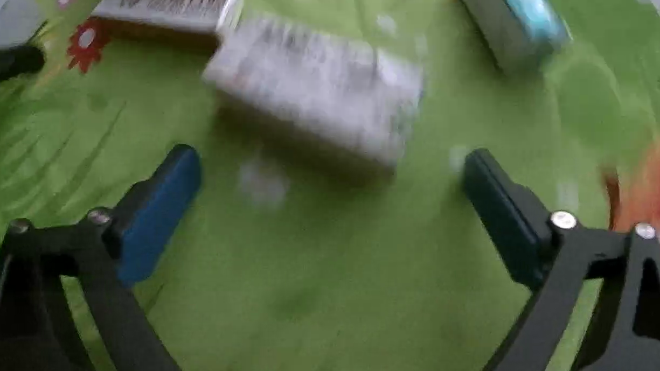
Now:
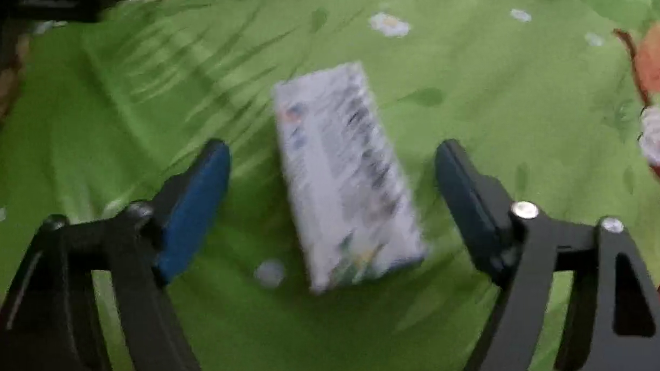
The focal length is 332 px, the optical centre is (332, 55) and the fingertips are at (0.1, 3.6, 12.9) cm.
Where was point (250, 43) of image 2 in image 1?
[98, 181]
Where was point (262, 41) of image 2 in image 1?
[110, 181]
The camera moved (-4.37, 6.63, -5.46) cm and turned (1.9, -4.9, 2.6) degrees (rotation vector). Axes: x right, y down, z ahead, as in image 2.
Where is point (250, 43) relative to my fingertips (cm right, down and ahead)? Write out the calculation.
In image 1: (98, 181)
Lens distortion: too large to triangulate
Estimated depth ≈ 16.6 cm
Right of the camera = (x - centre x) · depth / focal length = (250 - 332) · 16.6 / 332 = -4.1 cm
Down from the camera = (y - centre y) · depth / focal length = (43 - 55) · 16.6 / 332 = -0.6 cm
Offset = (right, down, depth) - fingertips = (-4.1, -0.6, 16.6) - (0.1, 3.6, 12.9) = (-4.2, -4.2, 3.7) cm
Would closing now pinch that exact spot? no
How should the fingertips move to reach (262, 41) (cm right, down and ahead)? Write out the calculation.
In image 1: (110, 181)
Lens distortion: too large to triangulate
Estimated depth ≈ 16.7 cm
Right of the camera = (x - centre x) · depth / focal length = (262 - 332) · 16.7 / 332 = -3.5 cm
Down from the camera = (y - centre y) · depth / focal length = (41 - 55) · 16.7 / 332 = -0.7 cm
Offset = (right, down, depth) - fingertips = (-3.5, -0.7, 16.7) - (0.1, 3.6, 12.9) = (-3.6, -4.3, 3.8) cm
Would closing now pinch that exact spot? no
